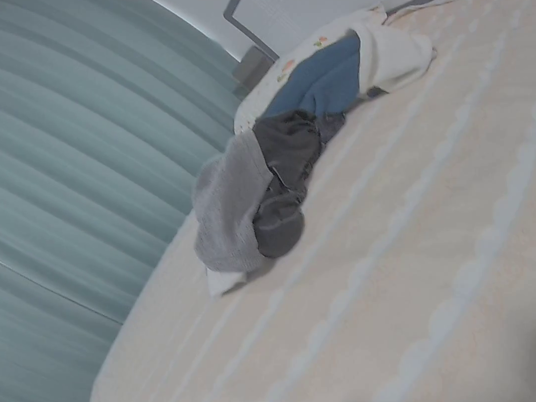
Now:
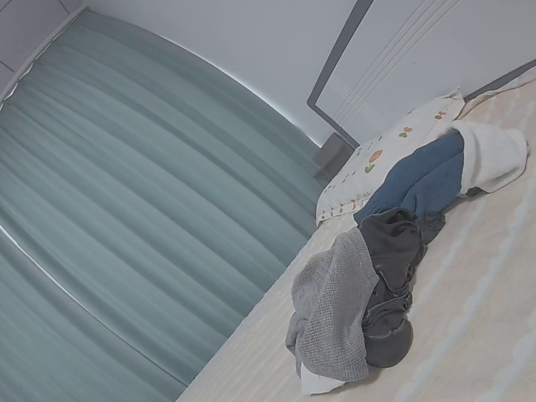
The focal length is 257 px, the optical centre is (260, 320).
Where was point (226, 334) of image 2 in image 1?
[153, 264]
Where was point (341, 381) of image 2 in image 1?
[238, 274]
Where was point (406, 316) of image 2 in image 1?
[300, 208]
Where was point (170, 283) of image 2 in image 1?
[89, 220]
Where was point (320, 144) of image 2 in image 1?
[239, 58]
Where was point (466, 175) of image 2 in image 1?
[363, 74]
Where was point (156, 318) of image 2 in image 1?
[80, 260]
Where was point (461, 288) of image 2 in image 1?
[349, 177]
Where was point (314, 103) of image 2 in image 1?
[231, 15]
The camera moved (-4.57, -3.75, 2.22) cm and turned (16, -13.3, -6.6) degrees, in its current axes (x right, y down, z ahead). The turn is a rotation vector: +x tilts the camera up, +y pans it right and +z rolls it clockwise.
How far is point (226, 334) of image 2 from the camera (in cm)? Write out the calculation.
Match in image 1: (153, 264)
Lens distortion: too large to triangulate
Depth by eye: about 155.2 cm
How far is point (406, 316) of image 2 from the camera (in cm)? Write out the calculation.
Match in image 1: (300, 208)
Lens distortion: too large to triangulate
Depth by eye: about 29.7 cm
